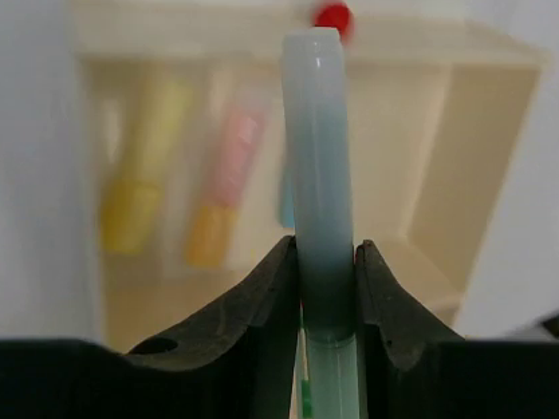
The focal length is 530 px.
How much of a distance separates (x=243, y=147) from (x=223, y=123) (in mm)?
20

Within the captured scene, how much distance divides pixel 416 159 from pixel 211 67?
159 millimetres

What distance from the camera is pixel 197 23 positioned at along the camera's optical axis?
0.24 metres

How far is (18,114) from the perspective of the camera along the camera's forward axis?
251 millimetres

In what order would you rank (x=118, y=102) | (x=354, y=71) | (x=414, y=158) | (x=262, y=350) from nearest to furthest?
1. (x=262, y=350)
2. (x=118, y=102)
3. (x=354, y=71)
4. (x=414, y=158)

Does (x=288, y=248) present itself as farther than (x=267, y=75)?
No

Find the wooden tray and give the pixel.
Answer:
(484, 64)

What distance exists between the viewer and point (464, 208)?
0.34 meters

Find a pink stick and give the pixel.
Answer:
(227, 185)

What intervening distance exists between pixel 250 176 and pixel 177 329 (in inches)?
8.95

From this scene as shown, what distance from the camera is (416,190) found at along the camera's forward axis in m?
0.37

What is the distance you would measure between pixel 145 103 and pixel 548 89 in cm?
28.7

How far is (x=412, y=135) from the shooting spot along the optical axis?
0.34 meters

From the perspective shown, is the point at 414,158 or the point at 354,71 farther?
the point at 414,158

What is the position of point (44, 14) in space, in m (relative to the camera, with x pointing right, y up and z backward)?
(-0.099, 0.083, -0.232)

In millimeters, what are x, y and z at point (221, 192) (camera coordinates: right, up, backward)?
(-32, 10, -309)

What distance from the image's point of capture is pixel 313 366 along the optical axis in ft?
0.45

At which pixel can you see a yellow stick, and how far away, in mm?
[141, 172], 281 mm

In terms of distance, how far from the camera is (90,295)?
321mm

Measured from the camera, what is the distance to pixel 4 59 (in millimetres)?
237

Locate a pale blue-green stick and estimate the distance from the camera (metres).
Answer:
(317,157), 0.118 metres
